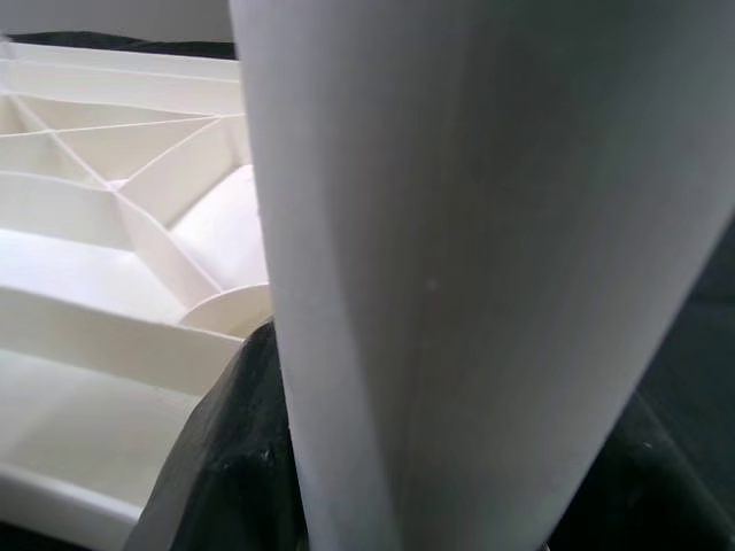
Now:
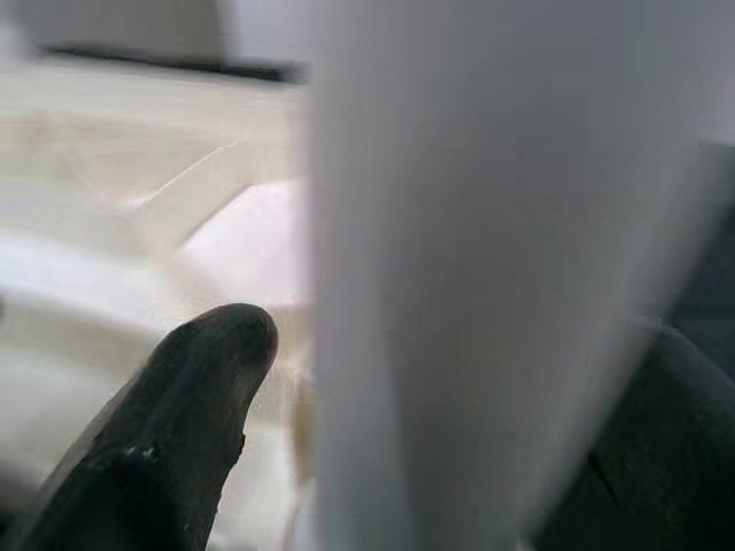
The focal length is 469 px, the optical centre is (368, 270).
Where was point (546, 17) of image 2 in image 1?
out of view
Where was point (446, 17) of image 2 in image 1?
out of view
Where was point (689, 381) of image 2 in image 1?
on the gripper
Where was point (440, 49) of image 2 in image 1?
out of view
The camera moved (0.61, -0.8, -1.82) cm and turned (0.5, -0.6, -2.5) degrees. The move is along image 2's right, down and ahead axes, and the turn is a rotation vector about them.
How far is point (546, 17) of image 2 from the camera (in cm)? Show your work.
Match in image 1: out of view, so can't triangulate
Estimated depth ≈ 6.8 cm
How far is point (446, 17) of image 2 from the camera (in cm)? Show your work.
Match in image 1: out of view, so can't triangulate
Estimated depth ≈ 7.3 cm
